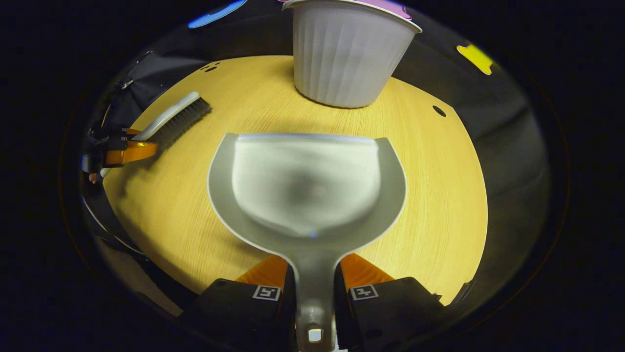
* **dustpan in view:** Yes.
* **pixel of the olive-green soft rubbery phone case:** No olive-green soft rubbery phone case in view.
